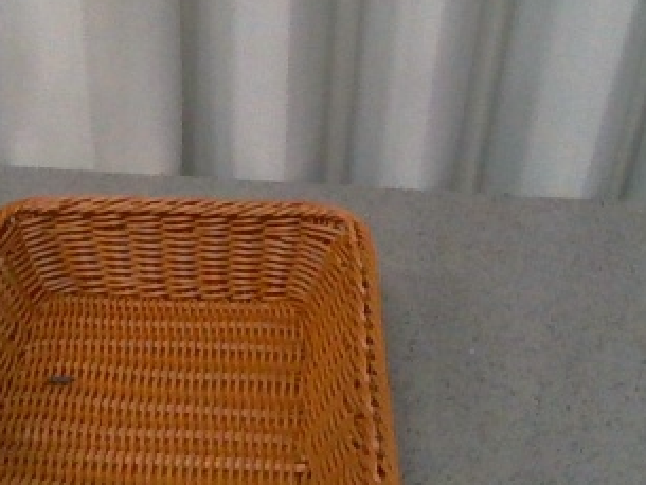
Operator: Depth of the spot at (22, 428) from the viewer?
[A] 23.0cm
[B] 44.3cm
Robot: B
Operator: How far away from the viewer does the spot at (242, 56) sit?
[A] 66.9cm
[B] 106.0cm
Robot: A
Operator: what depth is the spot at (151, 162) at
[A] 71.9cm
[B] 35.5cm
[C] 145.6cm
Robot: A
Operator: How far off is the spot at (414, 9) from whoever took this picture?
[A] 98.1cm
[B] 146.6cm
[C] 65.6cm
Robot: C
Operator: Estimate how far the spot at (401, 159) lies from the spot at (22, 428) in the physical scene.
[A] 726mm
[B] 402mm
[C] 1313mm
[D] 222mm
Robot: B
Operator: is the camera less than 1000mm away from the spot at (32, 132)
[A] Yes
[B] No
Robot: A
